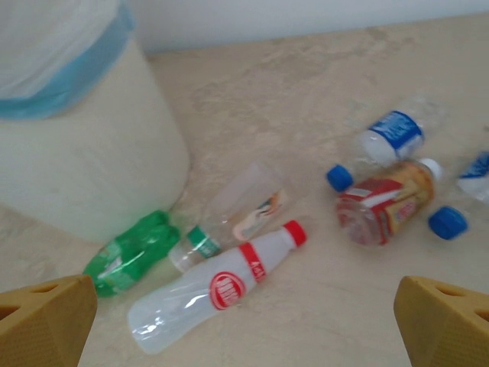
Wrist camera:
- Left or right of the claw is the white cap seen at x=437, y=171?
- Right.
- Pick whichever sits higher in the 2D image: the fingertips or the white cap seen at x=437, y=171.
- The white cap seen at x=437, y=171.
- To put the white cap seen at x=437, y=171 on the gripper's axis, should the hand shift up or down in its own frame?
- Down.
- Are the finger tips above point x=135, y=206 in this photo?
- No.
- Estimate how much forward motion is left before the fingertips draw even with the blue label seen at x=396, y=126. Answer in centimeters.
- 27.1 cm.
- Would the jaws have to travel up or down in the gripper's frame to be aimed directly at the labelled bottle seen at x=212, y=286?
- Down.
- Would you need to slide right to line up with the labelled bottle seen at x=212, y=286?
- No.
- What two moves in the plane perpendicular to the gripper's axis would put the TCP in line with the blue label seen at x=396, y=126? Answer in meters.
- 0.173 m to the right / 0.026 m down.
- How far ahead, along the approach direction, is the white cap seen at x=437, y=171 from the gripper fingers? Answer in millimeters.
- 242 mm.
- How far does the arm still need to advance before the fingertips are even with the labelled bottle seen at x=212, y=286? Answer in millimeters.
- 153 mm.
